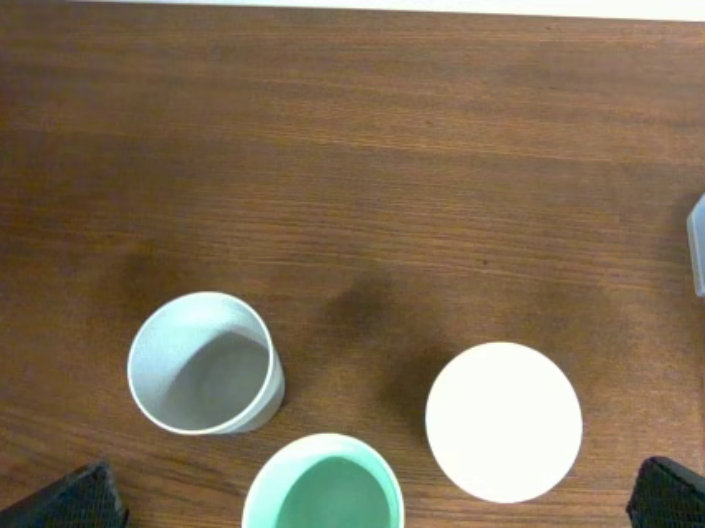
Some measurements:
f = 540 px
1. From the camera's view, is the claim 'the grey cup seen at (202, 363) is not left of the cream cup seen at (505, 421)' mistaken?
Yes.
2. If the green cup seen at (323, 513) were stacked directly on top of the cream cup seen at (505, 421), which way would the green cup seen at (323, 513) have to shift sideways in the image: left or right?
Right.
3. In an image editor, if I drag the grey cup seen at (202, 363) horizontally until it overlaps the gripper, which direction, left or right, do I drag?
Right.
